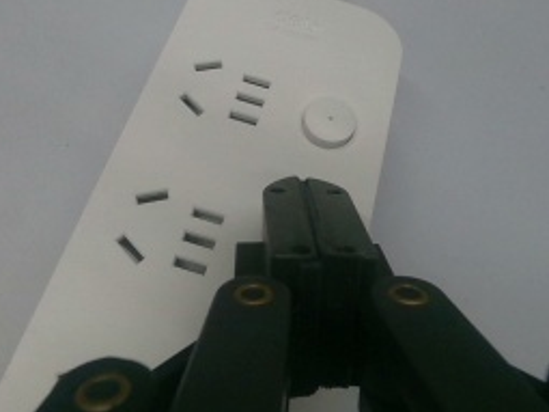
Distance from camera to the surface at <384, 124>: does it exceed 8 cm? yep
Pick the nearer of the surface at <364, 104> and the surface at <433, 52>. the surface at <364, 104>
From where this photo was taken, how far away is the surface at <231, 115>? approximately 12 cm
Give me the direct distance from the surface at <177, 372> to the surface at <384, 124>. approximately 9 cm
What depth would a depth sensor at the camera report for the surface at <177, 372>? approximately 7 cm
What's the spatial distance between the surface at <231, 115> and the surface at <65, 98>? approximately 7 cm
